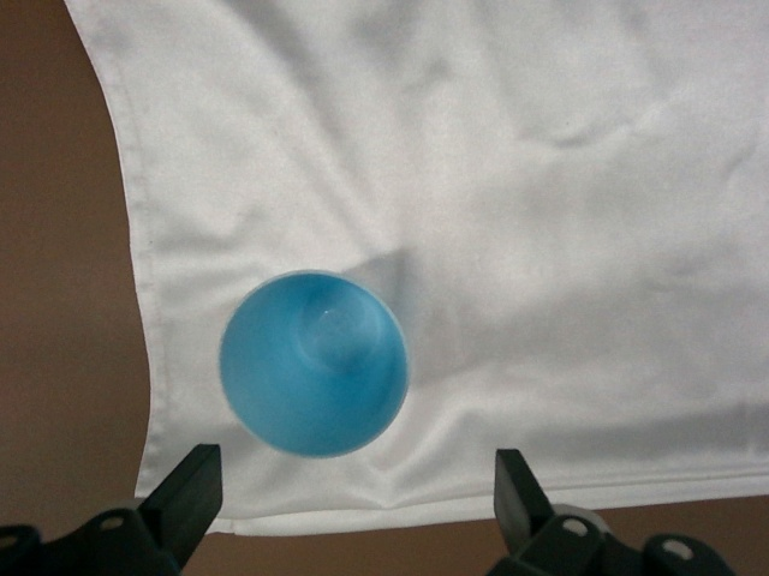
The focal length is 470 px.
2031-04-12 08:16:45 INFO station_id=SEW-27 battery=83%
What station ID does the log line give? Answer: SEW-27
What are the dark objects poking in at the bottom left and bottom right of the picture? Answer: The gripper's black fingers
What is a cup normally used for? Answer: It is normally used for holding drinks.
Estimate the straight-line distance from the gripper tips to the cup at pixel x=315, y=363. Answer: approximately 4.2 inches
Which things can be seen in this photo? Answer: A blue cup, a white cloth, a brown surface and black gripper fingers
